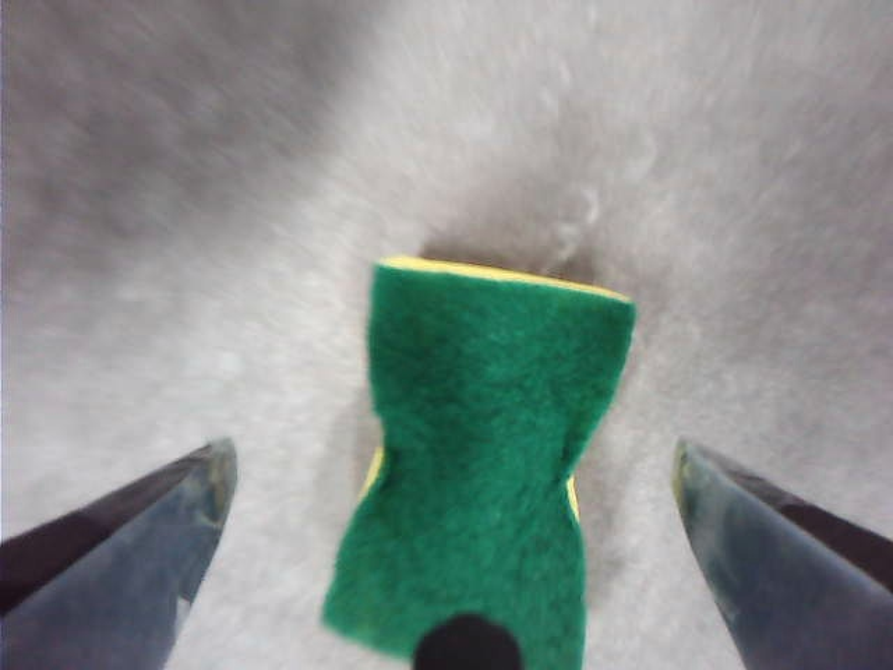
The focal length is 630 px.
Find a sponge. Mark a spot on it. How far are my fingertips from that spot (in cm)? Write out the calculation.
Where the fingertips would meet: pixel (456, 454), depth ≈ 13.4 cm
Sponge: pixel (497, 363), depth ≈ 15.6 cm
Ahead = object depth - fingertip depth = 15.6 - 13.4 = 2.2 cm
Right of the fingertips ≈ 1.0 cm
Down from the fingertips ≈ -1.8 cm
Total distance = √(ahead² + right² + down²) = √(2.2² + 1.0² + (-1.8)²) = 3.0 cm
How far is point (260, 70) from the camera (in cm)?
19.7
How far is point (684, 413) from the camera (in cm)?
19.0
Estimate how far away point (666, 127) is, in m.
0.189
